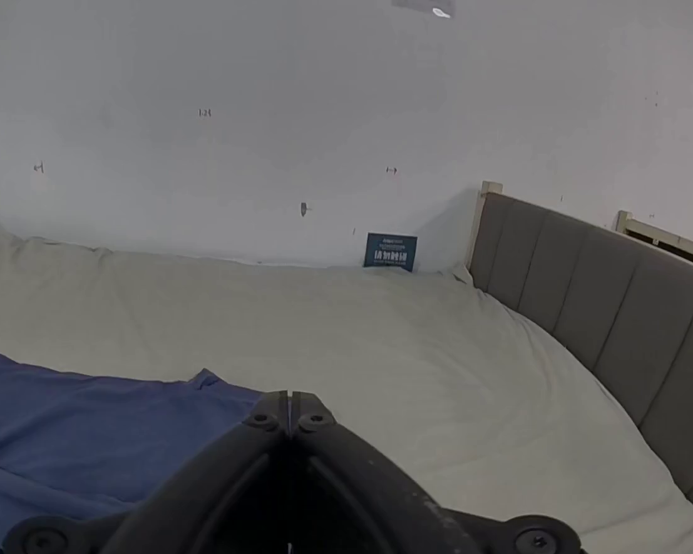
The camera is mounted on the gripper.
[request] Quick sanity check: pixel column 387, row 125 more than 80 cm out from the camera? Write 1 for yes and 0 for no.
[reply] 1
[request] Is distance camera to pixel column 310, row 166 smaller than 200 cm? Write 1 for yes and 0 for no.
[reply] 1
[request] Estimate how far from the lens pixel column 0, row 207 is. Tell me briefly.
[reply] 90.2 cm from the camera.
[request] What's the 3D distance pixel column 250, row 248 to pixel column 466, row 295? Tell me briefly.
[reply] Looks like 69.5 cm.
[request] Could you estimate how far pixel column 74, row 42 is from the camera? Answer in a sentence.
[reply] Its depth is about 76.5 cm.
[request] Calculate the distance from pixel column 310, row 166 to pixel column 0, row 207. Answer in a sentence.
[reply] That's roughly 123.6 cm.
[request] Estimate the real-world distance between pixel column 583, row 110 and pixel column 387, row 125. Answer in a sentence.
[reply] The distance is about 87.1 cm.
